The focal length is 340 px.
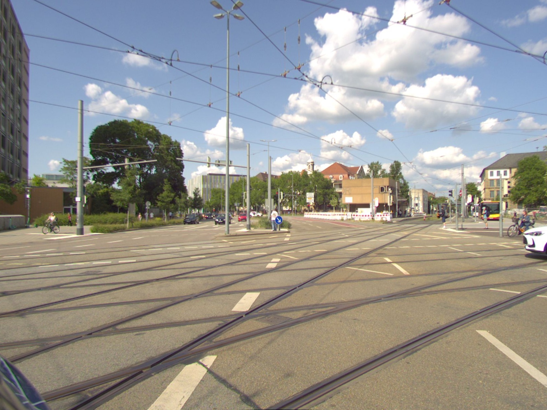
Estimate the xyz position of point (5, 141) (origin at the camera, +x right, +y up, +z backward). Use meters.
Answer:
(-46.24, 10.61, -60.05)

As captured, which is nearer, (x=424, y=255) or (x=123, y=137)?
(x=424, y=255)

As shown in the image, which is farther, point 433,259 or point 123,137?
point 123,137

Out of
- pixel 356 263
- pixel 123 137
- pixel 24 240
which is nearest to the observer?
pixel 356 263

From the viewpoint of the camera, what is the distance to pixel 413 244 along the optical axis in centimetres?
1675

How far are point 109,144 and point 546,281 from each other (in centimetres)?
7435

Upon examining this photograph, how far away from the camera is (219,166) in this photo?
96.2 feet

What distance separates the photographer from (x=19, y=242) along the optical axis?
24267 mm

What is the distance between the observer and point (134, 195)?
37.4 meters

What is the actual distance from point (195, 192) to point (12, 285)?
214ft

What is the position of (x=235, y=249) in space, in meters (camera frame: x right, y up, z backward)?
(-1.63, -1.90, -14.91)

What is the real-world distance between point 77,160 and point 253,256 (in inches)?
899

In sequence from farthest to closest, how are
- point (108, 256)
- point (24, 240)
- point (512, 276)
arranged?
point (24, 240), point (108, 256), point (512, 276)

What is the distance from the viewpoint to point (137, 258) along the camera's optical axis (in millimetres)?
12638

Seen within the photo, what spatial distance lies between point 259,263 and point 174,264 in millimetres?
2629

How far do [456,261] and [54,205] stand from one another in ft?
175

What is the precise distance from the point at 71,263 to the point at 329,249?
9623 millimetres

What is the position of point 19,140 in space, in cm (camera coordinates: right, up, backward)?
(-5265, 1301, -7190)

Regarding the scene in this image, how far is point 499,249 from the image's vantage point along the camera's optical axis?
1422 cm

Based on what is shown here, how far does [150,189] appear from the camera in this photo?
65.1m

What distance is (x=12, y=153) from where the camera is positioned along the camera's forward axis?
65.7 meters

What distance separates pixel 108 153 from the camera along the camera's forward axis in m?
69.0

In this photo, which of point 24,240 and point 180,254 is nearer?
point 180,254
